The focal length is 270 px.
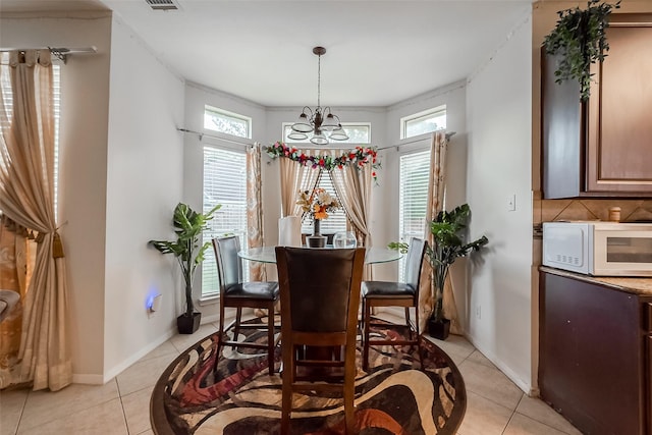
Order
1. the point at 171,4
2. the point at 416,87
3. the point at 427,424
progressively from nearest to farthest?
the point at 427,424, the point at 171,4, the point at 416,87

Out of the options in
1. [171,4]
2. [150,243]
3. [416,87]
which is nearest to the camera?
[171,4]

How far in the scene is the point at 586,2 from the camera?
1.95 m

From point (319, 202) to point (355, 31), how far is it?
1447 millimetres

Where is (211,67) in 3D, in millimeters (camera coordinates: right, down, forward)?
(-1202, -1570, 2869)

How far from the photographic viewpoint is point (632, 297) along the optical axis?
53.4 inches

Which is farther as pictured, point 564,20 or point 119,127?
point 119,127

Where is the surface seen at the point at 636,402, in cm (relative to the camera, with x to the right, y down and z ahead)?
(152, 91, 134)

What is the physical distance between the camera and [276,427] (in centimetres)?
162

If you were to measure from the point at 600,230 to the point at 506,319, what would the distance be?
104cm

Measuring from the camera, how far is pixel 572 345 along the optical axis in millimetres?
1686

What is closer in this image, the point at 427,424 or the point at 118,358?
the point at 427,424

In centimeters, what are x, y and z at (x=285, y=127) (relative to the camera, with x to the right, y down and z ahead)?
(-56, -126, 384)

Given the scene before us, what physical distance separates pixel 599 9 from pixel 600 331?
1.81 m

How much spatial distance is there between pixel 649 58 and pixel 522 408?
2.34 meters

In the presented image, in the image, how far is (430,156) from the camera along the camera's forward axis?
3203 millimetres

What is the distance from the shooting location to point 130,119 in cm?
235

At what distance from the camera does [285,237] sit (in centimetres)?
283

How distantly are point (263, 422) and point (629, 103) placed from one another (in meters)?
2.94

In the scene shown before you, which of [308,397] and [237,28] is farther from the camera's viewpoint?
[237,28]

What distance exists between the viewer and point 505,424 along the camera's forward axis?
1.68 m

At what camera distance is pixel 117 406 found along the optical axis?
5.92 feet

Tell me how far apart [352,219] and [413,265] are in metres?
1.35
